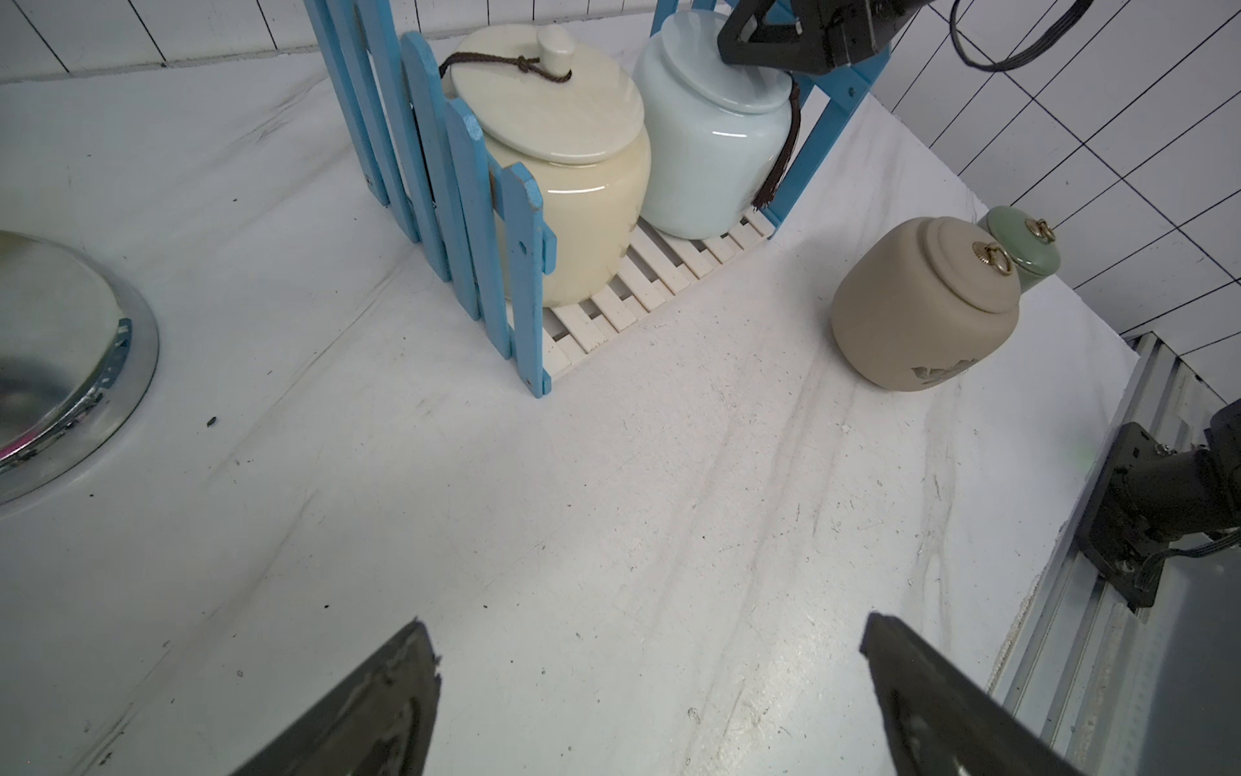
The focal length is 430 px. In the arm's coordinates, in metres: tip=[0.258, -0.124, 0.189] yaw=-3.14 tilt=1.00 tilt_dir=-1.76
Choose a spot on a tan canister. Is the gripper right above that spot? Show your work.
Tan canister: pixel (924, 305)
Going straight down, the gripper lands at: (555, 641)
Offset right in the picture ≈ 0.234 m
Offset up in the picture ≈ 0.200 m
Picture right, in the arm's axes = (cos(yaw), sin(yaw)) = (cos(-3.14), sin(-3.14)) = (-1.000, -0.002)
Picture up, in the arm's axes = (-sin(yaw), cos(yaw)) = (0.002, -1.000)
Move = offset right * picture right + offset up * picture up = 0.234 * (-1.000, -0.002) + 0.200 * (0.002, -1.000) = (-0.234, -0.200) m
Target = tip + move = (0.258, -0.124) + (-0.234, -0.200) = (0.024, -0.324) m
Length of the move = sqrt((-0.234)^2 + (-0.200)^2) = 0.308 m
Lined up (within 0.02 m)? 0.308 >= 0.02, so no
